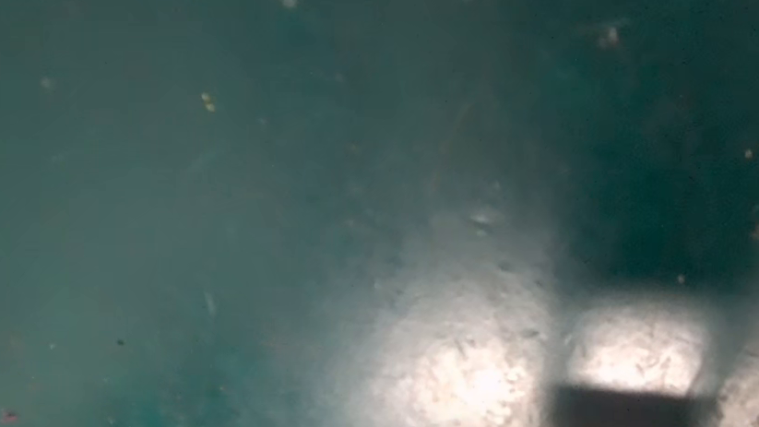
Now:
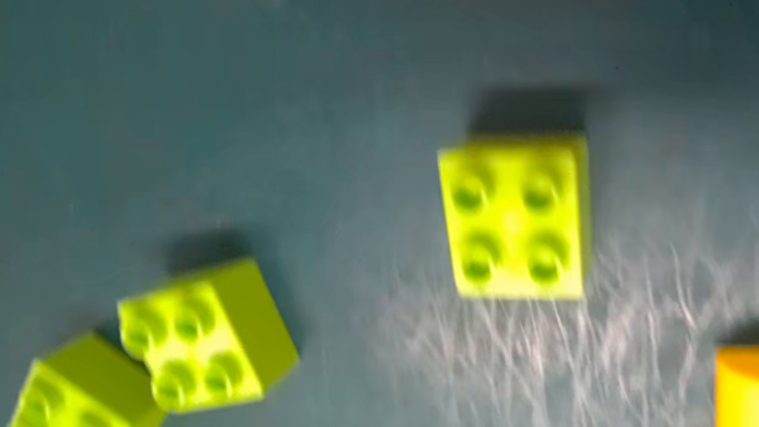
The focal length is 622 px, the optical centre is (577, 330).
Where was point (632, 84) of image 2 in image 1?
out of view
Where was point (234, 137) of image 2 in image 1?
out of view
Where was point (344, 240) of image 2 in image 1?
out of view
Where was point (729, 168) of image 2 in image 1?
out of view
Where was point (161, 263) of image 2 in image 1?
out of view
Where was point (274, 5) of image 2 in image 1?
out of view
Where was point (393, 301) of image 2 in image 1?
out of view
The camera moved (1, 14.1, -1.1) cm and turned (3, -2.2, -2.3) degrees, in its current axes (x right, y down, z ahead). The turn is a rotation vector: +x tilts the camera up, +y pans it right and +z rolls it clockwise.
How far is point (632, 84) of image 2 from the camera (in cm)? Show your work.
Same point in image 1: out of view, so can't triangulate
Estimated depth ≈ 14.8 cm
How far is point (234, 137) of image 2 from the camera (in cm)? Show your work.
Same point in image 1: out of view, so can't triangulate
Estimated depth ≈ 16.7 cm
